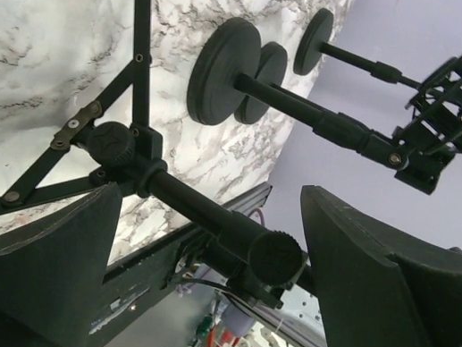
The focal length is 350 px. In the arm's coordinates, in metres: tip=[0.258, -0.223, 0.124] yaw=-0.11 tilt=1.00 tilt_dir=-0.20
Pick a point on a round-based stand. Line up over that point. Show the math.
Round-based stand: pixel (230, 54)
Spot straight below the gripper: (120, 140)
Gap right in the picture ≈ 0.157 m
Gap up in the picture ≈ -0.071 m, after correcting for the viewing angle (in raw pixels, the point is above the landing spot)
Picture right, in the arm's axes = (cos(yaw), sin(yaw)) = (cos(-0.11), sin(-0.11)) = (0.994, -0.110)
Picture up, in the arm's axes = (-sin(yaw), cos(yaw)) = (0.110, 0.994)
Move = gap right × picture right + gap up × picture up = 0.157 × (0.994, -0.110) + (-0.071) × (0.110, 0.994) = (0.148, -0.088) m
Goal = tip + move = (0.258, -0.223) + (0.148, -0.088) = (0.406, -0.311) m
Distance to move = √(0.148² + (-0.088)²) = 0.172 m
Lined up before moving (within 0.02 m)? 0.172 ≥ 0.02, so no
